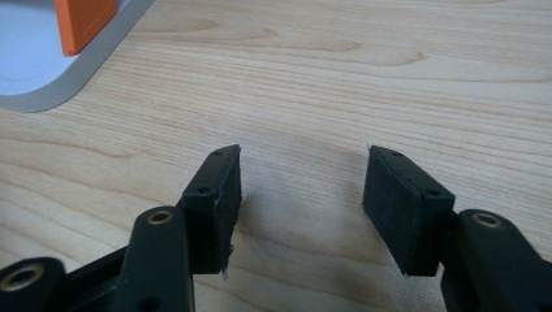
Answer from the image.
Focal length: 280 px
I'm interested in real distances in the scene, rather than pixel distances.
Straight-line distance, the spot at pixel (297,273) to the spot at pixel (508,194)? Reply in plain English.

Estimated: 8.7 centimetres.

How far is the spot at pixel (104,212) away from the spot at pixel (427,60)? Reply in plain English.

The distance is about 16.7 centimetres.

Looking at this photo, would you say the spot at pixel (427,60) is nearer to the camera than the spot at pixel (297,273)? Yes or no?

no

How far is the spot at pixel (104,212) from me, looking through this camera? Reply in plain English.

Looks like 11.1 centimetres.

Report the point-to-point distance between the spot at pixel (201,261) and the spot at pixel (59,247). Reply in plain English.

That's roughly 6.8 centimetres.

